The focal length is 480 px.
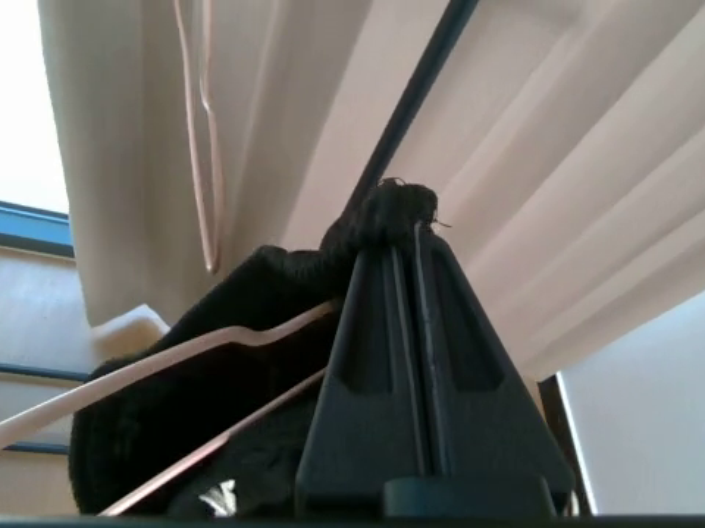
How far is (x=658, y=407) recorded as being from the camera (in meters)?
1.17

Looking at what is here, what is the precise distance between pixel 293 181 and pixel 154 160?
25.7 cm

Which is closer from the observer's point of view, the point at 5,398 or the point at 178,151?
the point at 178,151

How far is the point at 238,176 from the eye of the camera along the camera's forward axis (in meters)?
0.91

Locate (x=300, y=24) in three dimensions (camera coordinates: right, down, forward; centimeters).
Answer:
(-7.1, -33.2, 65.1)

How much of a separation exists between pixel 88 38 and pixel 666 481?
1467 mm

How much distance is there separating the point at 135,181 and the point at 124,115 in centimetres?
15.1

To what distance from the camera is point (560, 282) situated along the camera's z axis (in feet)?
3.76

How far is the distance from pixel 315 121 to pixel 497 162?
0.33m

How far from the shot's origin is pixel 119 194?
0.89 meters

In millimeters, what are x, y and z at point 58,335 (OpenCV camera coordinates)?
(-704, 171, 1142)

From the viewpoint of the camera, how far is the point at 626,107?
2.405 feet

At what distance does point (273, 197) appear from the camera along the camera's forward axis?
88.3 centimetres

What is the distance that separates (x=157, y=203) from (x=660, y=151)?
0.94m

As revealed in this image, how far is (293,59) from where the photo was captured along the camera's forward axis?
0.69 metres

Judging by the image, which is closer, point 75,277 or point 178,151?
point 178,151

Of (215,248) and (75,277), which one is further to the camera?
(75,277)

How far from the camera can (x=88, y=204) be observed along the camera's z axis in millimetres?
863

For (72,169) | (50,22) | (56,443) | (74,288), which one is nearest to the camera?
(50,22)

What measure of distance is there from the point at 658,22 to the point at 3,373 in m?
1.39

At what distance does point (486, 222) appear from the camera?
37.95 inches

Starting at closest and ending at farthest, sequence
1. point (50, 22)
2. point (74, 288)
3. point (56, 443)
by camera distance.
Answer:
point (50, 22)
point (56, 443)
point (74, 288)

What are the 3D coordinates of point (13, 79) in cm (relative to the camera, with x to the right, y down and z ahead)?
(-73.6, -40.2, 103.7)
